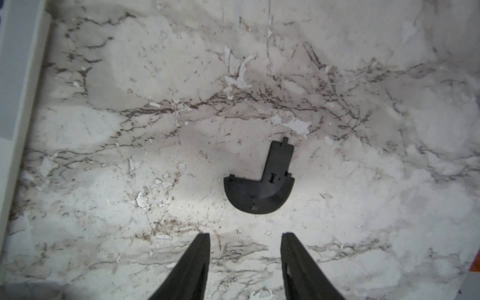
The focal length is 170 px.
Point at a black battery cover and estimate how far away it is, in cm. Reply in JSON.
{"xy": [259, 189], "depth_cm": 12.9}
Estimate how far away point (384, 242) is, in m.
0.18
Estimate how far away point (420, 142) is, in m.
0.15
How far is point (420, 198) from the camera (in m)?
0.17
